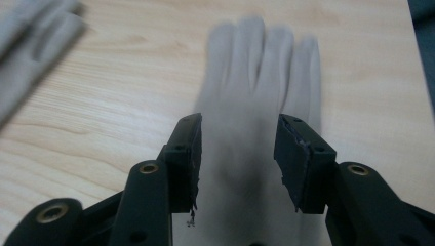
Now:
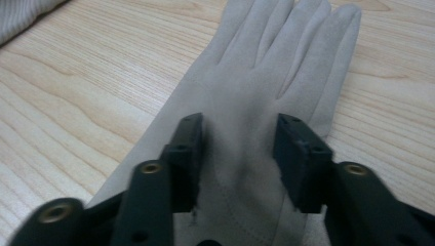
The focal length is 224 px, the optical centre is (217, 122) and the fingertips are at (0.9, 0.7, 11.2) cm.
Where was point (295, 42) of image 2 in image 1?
[277, 68]
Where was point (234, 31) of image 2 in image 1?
[223, 65]
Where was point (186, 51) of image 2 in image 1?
[185, 91]
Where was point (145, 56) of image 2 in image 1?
[150, 102]
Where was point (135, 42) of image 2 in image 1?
[137, 90]
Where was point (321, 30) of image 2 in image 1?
[295, 58]
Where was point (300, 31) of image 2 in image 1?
[277, 58]
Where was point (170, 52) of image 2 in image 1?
[172, 94]
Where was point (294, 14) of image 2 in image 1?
[269, 47]
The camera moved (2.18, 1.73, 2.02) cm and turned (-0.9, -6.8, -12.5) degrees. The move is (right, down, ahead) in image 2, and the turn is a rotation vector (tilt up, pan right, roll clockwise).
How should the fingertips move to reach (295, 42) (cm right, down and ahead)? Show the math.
In image 1: (277, 68)
Lens distortion: small
Corrected for the turn = (277, 68) rotated by (0.9, 6.8, 12.5) degrees = (318, 80)
Disparity in y = 80 − 42 = 38 px
Pixels from centre = 80 − 122 = -42 px
Depth = (focal length × move down − pixels from centre × move ahead) / disparity = (224 × 1.73 − (-42) × 2.02) / 38 = (387.52 − (-84.84)) / 38 = 472.36 / 38 = 12.4 cm
Right of the camera = (x − centre x) × depth / focal length = (295 − 217) × 12.4 / 224 = 4.3 cm
Down from the camera = (y − centre y) × depth / focal length = (42 − 122) × 12.4 / 224 = -4.4 cm
Offset = (right, down, depth) − fingertips = (4.3, -4.4, 12.4) − (0.9, 0.7, 11.2) = (3.4, -5.1, 1.2) cm
Would closing now pinch that exact spot? no
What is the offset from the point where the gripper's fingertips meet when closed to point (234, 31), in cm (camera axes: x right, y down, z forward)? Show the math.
In image 1: (223, 65)
Lens distortion: small
Corrected for the turn = (223, 65) rotated by (0.9, 6.8, 12.5) degrees = (263, 66)
Disparity in y = 66 − 31 = 35 px
Pixels from centre = 66 − 122 = -56 px
Depth = (focal length × move down − pixels from centre × move ahead) / disparity = (224 × 1.73 − (-56) × 2.02) / 35 = (387.52 − (-113.12)) / 35 = 500.64 / 35 = 14.3 cm
Right of the camera = (x − centre x) × depth / focal length = (234 − 217) × 14.3 / 224 = 1.1 cm
Down from the camera = (y − centre y) × depth / focal length = (31 − 122) × 14.3 / 224 = -5.8 cm
Offset = (right, down, depth) − fingertips = (1.1, -5.8, 14.3) − (0.9, 0.7, 11.2) = (0.2, -6.5, 3.1) cm
Would closing now pinch that exact spot? no
